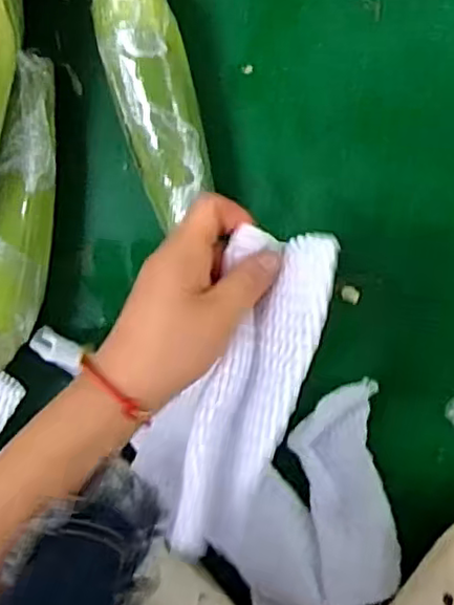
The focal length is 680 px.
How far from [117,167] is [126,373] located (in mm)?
255

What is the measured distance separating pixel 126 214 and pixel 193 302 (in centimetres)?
22.1

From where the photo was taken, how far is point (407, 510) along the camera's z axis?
1.785 feet

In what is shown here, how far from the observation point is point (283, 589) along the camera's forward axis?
0.51 meters

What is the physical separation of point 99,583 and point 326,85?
14.88 inches

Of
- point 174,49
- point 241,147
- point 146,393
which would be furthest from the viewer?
point 241,147

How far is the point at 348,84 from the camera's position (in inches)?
20.35

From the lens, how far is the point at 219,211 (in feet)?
1.23

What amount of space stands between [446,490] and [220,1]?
1.366 feet

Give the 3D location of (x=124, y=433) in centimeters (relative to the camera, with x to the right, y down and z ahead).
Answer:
(-5.4, 6.7, 35.7)

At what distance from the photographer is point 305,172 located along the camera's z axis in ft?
1.75

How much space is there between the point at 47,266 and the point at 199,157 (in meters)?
0.15

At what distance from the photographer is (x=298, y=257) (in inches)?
15.01

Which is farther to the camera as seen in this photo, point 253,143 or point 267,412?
point 253,143

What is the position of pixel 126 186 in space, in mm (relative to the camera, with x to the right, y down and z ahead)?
(-84, -98, 553)

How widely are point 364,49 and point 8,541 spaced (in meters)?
0.41

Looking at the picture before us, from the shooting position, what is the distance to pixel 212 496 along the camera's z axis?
375 millimetres

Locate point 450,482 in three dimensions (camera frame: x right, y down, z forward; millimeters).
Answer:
(170, 136, 552)

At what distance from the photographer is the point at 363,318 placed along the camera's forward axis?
54.4 centimetres

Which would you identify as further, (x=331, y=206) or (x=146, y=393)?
(x=331, y=206)

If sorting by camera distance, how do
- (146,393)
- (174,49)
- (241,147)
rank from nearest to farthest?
(146,393)
(174,49)
(241,147)

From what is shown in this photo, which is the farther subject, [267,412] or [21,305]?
[21,305]

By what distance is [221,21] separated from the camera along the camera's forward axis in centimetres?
51.1
